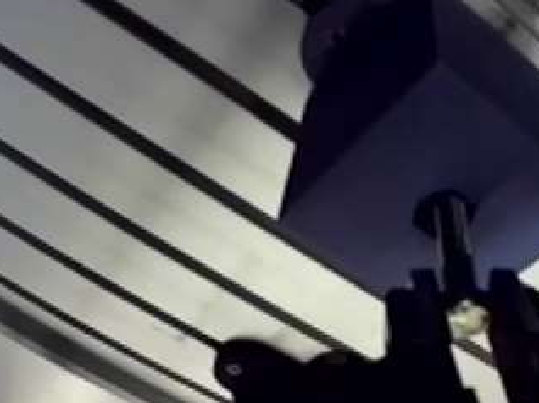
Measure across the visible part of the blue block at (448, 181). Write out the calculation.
True size ≈ 10.2 cm
Opposite edges: (322, 66), (535, 260)
Size in pixels = √((535 − 322)² + (260 − 66)²) = 288 px
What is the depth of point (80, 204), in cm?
30.3
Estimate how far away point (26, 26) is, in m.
0.238
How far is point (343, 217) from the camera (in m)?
0.201
